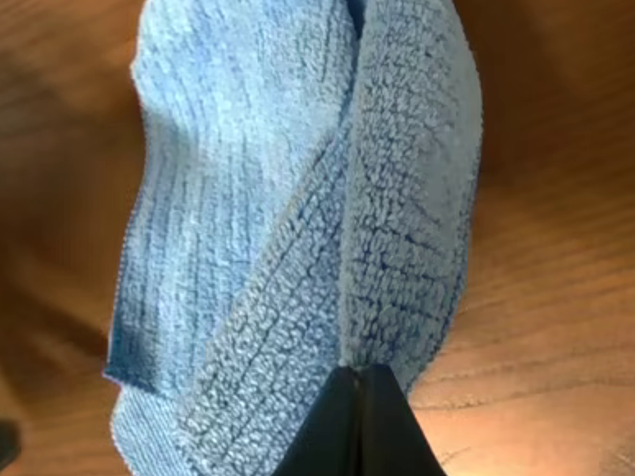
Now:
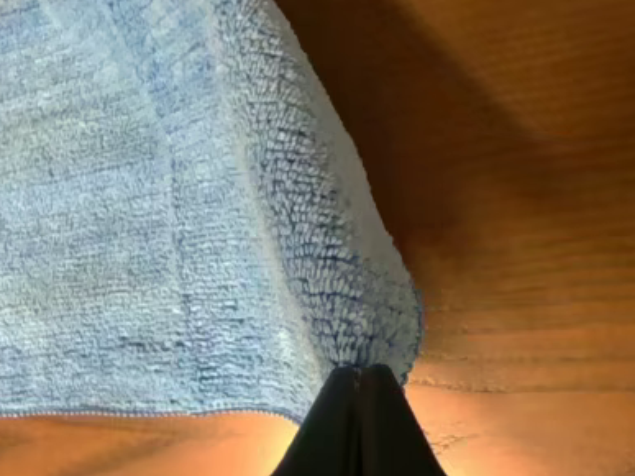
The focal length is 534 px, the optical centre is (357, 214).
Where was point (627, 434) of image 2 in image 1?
[602, 423]
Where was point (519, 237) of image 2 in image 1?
[474, 261]
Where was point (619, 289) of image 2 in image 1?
[568, 293]
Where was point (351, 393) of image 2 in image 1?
on the gripper
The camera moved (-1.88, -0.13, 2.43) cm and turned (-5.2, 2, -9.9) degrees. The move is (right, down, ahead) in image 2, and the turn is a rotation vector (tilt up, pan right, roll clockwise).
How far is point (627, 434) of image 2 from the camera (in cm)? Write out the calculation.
In image 1: (602, 423)
Lens distortion: small
Without the rotation = (602, 423) rotated by (5.2, -2, 9.9) degrees = (539, 402)
Parallax in x = 539 − 627 = -88 px
Pixels from centre = 539 − 357 = 182 px
Depth = (focal length × move right − pixels from centre × move ahead) ÷ parallax = (534 × (-1.88) − 182 × 2.43) ÷ (-88) = (-1003.92 − 442.26) ÷ (-88) = -1446.18 ÷ (-88) = 16.4 cm
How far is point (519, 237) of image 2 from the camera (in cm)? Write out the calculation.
In image 1: (474, 261)
Lens distortion: small
Without the rotation = (474, 261) rotated by (5.2, -2, 9.9) degrees = (449, 230)
Parallax in x = 449 − 519 = -70 px
Pixels from centre = 449 − 357 = 92 px
Depth = (focal length × move right − pixels from centre × move ahead) ÷ parallax = (534 × (-1.88) − 92 × 2.43) ÷ (-70) = (-1003.92 − 223.56) ÷ (-70) = -1227.48 ÷ (-70) = 17.5 cm
